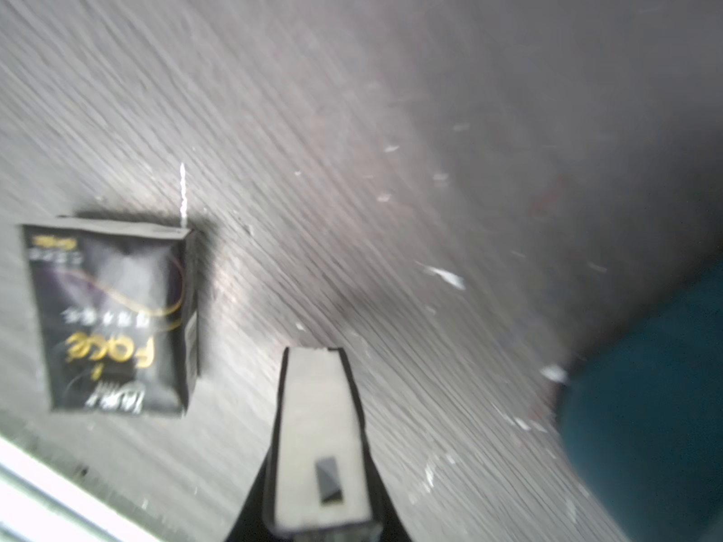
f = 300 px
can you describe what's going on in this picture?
a small black packet with gold and white print sits on a scuffed grey wood-grain surface, upside down from this view. a pale gripper finger with dark edges pokes in from the bottom, and a dark teal object is partly visible on the right. there's a bright metallic-looking strip in the bottom left corner.
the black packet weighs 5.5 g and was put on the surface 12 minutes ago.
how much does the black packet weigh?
5.5 g
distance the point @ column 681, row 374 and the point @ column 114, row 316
The distance of the point @ column 681, row 374 from the point @ column 114, row 316 is about 7.8 in.
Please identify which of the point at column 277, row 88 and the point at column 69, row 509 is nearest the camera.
Of the point at column 69, row 509 and the point at column 277, row 88, the one nearer the lens is the point at column 277, row 88.
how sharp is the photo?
pretty soft and blurry
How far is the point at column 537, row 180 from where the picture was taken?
The depth at the point at column 537, row 180 is 5.0 in.
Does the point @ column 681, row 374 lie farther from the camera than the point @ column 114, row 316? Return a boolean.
True
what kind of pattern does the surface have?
it has a streaky grey wood grain running diagonally, with some white scuffs and chips.
